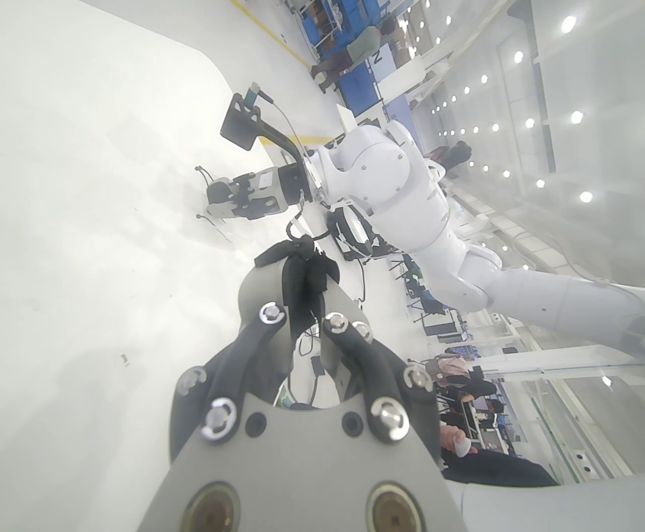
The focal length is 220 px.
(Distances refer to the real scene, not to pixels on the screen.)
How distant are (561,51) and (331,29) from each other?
12.755 feet

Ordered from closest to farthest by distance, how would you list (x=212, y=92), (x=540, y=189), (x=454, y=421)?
(x=212, y=92) < (x=454, y=421) < (x=540, y=189)

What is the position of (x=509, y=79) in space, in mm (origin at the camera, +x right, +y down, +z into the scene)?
(3876, -3600, 4374)

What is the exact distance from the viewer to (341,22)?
440.2cm

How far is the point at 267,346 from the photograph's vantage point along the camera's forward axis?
81 millimetres

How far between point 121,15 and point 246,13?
2144 mm

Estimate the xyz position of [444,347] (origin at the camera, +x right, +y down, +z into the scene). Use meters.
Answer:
(2.910, 1.815, 4.879)

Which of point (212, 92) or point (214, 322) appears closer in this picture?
point (214, 322)

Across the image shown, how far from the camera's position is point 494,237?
5.317 metres

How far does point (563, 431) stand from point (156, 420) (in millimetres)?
6757

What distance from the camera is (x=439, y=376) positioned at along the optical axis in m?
3.519

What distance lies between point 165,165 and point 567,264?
6.464 meters

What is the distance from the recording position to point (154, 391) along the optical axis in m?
0.231

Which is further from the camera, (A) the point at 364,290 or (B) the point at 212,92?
(A) the point at 364,290

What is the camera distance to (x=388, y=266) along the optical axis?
4487 millimetres

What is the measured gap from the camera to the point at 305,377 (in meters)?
1.487

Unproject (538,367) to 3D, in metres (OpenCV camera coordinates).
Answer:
(4.003, 1.807, 3.931)

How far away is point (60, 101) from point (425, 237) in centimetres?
47.7

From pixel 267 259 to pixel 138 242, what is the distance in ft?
0.749

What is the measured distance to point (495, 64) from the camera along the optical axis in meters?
4.525

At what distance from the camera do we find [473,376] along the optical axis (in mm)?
3426

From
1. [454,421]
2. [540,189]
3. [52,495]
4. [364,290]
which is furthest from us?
[540,189]

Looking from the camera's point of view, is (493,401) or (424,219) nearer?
(424,219)
